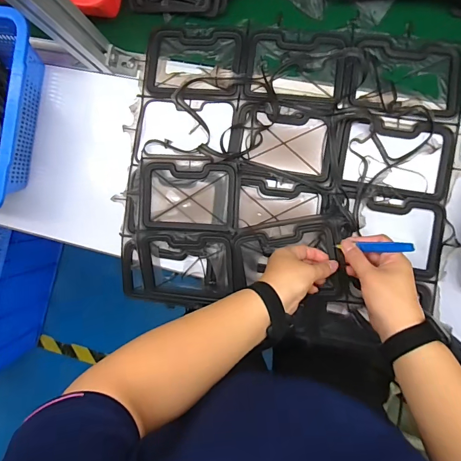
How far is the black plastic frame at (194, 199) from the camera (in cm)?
58.3
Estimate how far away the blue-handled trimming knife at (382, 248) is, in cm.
47.8
